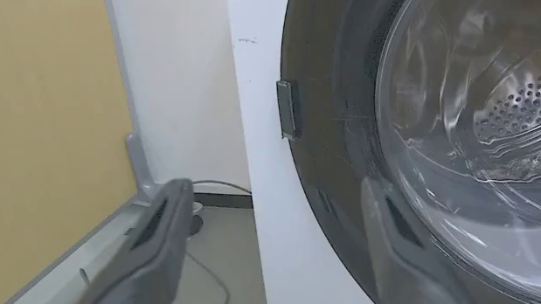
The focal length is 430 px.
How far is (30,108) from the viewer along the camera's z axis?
0.878m

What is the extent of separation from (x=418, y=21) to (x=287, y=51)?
131mm

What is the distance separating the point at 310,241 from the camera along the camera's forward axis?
21.09 inches

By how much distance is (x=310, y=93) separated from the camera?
0.430 meters

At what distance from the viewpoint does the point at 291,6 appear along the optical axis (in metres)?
0.404

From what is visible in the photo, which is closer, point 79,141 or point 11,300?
point 11,300

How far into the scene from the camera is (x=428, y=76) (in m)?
0.448

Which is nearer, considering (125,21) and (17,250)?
(17,250)

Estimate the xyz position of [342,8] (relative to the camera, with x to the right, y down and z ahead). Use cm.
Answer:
(6.5, -13.2, 39.5)

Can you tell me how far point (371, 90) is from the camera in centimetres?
44.2

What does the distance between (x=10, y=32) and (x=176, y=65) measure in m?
0.375

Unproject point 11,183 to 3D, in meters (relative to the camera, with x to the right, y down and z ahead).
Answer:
(-0.508, 0.063, 0.844)

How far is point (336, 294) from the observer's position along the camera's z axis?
56.0 centimetres

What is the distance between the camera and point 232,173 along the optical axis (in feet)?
3.879

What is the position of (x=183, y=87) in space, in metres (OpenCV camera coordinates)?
(-0.229, -0.166, 1.124)

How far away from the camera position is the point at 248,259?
3.262 feet

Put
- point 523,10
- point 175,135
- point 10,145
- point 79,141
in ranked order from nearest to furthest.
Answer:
point 523,10
point 10,145
point 79,141
point 175,135

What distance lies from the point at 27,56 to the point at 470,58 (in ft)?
2.722

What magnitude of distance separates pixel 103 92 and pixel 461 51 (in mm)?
883

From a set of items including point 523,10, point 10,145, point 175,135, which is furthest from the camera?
point 175,135

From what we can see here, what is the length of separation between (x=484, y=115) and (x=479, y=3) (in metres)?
0.121

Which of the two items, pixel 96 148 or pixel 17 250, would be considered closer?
pixel 17 250

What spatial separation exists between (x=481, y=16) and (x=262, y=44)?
21.8 cm
